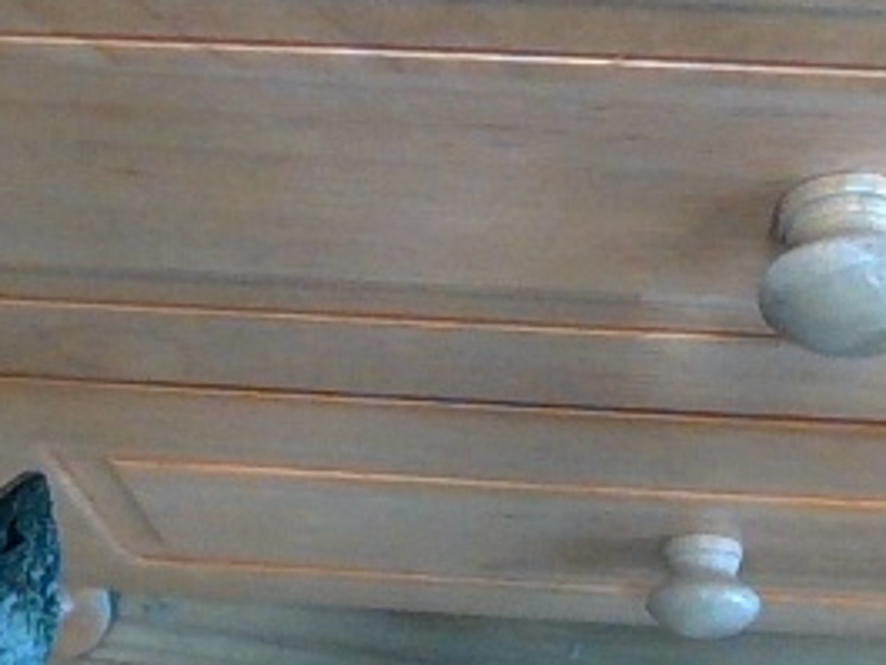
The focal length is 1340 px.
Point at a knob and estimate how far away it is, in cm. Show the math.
Location: (847, 292)
Endpoints: (855, 175), (855, 355)
Apparent size = 355 - 175 = 180 px
Actual size ≈ 2.4 cm
Depth = focal length * actual size / apparent size = 1340 * 2.4 / 180 = 17.9 cm
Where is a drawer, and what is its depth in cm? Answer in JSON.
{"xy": [198, 492], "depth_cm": 30.5}
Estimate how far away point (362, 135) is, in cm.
17.7
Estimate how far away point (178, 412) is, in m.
0.263
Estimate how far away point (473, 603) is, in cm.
36.8
